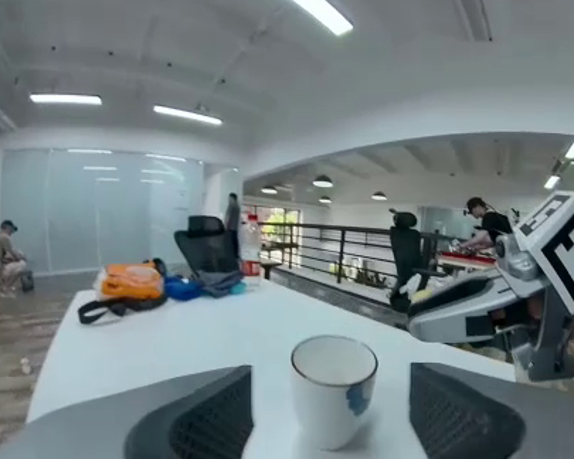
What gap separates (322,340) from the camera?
0.187 metres

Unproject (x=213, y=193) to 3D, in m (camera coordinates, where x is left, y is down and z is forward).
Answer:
(1.835, -0.912, 5.404)

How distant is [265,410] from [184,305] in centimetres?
39.3

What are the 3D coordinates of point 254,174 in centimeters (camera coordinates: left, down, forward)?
(80.1, -132.4, 528.6)

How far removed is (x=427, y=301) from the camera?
0.187 metres

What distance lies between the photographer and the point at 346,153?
3.219 metres

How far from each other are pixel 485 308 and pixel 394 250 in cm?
160.1

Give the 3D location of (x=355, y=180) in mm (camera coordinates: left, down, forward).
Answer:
(-1563, -1188, 4867)

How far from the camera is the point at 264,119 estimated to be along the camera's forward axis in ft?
16.295

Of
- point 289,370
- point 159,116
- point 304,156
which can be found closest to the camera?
point 289,370

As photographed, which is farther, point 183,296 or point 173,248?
point 173,248

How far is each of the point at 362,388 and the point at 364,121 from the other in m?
3.355

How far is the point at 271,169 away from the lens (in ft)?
15.473

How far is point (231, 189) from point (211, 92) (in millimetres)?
2317

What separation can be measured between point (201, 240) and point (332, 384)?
182.6cm

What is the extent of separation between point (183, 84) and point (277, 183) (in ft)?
9.849

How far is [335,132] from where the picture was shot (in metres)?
3.286

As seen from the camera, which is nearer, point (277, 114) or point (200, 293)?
point (200, 293)

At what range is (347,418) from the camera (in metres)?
0.128

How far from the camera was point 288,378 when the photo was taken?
10.41 inches

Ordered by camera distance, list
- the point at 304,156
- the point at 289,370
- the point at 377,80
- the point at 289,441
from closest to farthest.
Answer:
1. the point at 289,441
2. the point at 289,370
3. the point at 377,80
4. the point at 304,156

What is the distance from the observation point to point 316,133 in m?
3.617

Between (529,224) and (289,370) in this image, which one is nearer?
(529,224)
